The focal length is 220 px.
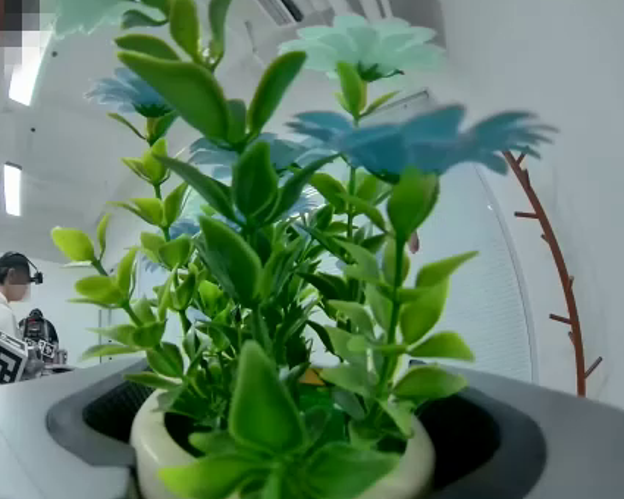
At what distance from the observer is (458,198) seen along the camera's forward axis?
0.89 metres

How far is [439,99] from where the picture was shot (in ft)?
3.18

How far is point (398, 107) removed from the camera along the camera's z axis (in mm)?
1072

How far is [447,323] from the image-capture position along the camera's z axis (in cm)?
83.6

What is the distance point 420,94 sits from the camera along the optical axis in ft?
3.35

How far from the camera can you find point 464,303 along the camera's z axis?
817 millimetres

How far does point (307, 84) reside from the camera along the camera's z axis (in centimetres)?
142.1

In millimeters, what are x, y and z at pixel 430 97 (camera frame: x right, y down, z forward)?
(652, -799, 993)

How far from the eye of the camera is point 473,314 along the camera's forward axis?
792mm

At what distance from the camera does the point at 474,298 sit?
2.626 ft
